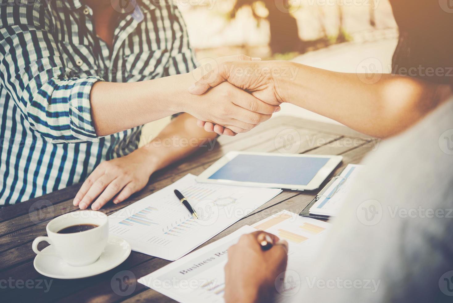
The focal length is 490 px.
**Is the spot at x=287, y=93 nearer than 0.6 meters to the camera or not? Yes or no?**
No

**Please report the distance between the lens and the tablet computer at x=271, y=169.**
0.985 meters

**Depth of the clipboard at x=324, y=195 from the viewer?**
0.848 meters

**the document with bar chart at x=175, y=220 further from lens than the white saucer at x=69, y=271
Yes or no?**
Yes

